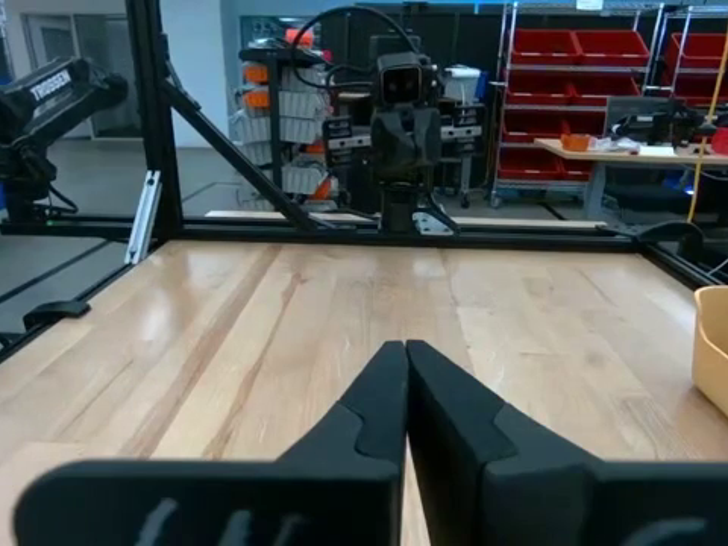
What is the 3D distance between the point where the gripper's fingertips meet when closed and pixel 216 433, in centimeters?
27.5

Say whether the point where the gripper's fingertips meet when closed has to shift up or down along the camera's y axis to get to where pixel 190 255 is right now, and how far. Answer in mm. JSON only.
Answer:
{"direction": "up", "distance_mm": 44}

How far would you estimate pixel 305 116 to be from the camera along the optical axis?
266.1 cm

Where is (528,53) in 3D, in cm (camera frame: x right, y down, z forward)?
(139.3, -186.1, 418.8)

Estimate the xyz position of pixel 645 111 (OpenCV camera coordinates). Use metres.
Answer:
(1.493, -0.859, 2.628)

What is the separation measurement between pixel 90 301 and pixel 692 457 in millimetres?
577

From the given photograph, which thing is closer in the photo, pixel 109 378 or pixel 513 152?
pixel 109 378

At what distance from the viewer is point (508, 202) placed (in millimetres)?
4628

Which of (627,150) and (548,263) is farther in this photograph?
(627,150)

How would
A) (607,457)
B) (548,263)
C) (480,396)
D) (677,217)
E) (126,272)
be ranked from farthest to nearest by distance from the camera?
(677,217), (548,263), (126,272), (607,457), (480,396)

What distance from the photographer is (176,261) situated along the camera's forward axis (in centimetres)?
66.8

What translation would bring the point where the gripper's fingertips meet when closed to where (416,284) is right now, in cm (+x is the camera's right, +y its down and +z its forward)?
(5.6, -0.5, 50.2)

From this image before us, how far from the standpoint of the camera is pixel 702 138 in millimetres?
2427

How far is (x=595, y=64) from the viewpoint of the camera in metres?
4.182

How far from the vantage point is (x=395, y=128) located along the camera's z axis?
0.511 meters

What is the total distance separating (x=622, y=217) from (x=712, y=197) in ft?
2.923

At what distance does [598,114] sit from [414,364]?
4.877 m

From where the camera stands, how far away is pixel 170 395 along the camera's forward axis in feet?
1.255

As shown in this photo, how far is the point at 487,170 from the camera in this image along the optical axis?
15.071 ft

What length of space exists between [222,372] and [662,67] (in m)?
5.064

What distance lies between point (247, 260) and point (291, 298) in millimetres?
143

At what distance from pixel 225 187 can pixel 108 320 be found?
4046 millimetres

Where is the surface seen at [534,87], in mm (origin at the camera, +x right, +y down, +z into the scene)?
(1483, -1620, 4305)

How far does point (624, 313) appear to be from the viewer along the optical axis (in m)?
0.544

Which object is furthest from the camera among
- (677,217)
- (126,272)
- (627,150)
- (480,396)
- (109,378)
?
(677,217)

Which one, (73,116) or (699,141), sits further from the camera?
(699,141)

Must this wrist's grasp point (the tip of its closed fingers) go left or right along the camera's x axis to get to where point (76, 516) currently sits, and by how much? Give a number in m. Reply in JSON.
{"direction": "left", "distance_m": 0.030}
